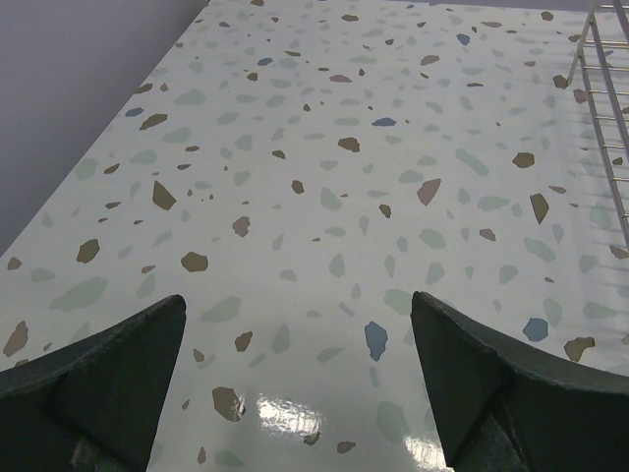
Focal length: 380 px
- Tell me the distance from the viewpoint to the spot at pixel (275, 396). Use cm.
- about 19.7cm
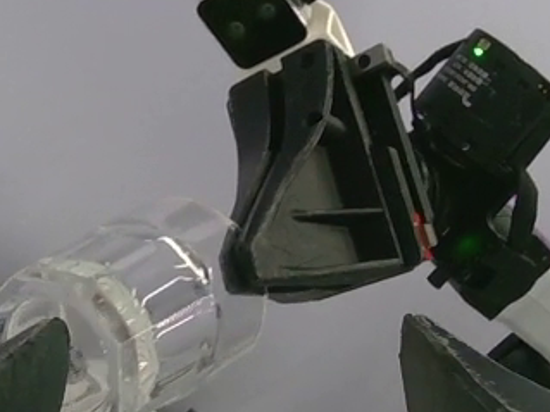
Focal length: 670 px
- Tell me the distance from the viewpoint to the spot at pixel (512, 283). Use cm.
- about 38.8cm
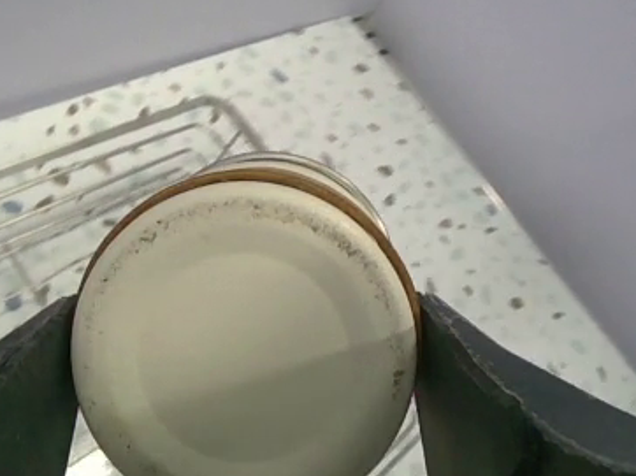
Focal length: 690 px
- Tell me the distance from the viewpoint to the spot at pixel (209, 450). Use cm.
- about 12.1cm
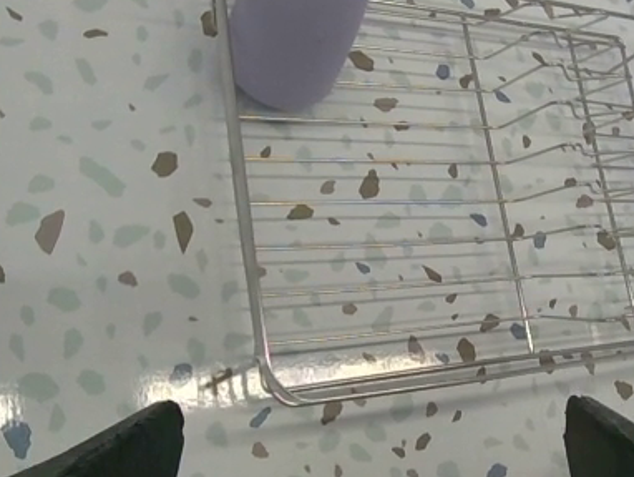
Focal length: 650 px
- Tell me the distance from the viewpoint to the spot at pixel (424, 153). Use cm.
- about 49.9cm
